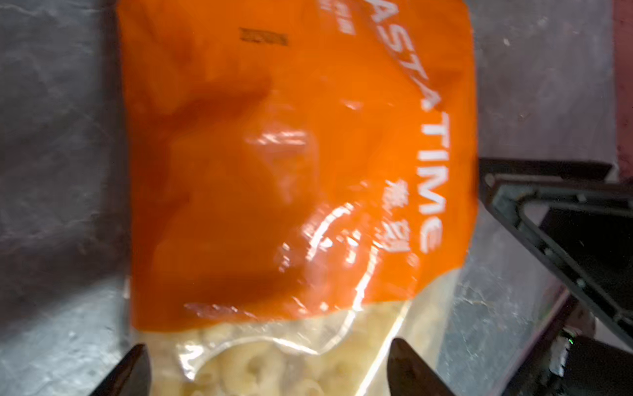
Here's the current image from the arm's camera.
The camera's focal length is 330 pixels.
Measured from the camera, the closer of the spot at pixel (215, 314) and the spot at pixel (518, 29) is the spot at pixel (215, 314).
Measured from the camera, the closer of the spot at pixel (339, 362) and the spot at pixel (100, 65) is the spot at pixel (100, 65).
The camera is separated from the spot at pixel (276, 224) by eleven centimetres.
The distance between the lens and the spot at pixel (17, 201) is ten centimetres.
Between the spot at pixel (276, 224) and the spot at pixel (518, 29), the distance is thirty-one centimetres.
